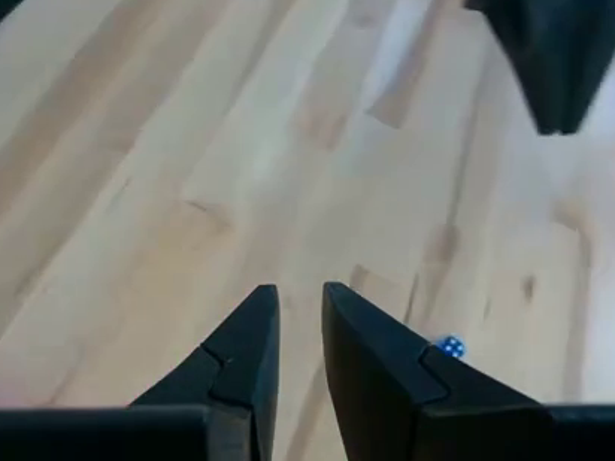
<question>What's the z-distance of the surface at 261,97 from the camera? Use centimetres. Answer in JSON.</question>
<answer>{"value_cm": 38.3}</answer>
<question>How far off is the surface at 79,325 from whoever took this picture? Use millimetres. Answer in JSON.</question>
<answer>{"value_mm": 277}</answer>
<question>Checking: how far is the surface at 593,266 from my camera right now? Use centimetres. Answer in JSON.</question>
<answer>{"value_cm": 39.8}</answer>
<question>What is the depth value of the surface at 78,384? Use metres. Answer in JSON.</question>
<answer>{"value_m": 0.265}</answer>
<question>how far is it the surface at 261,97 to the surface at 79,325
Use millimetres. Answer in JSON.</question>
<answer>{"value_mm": 217}</answer>
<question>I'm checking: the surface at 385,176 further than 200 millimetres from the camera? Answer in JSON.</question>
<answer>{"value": true}</answer>
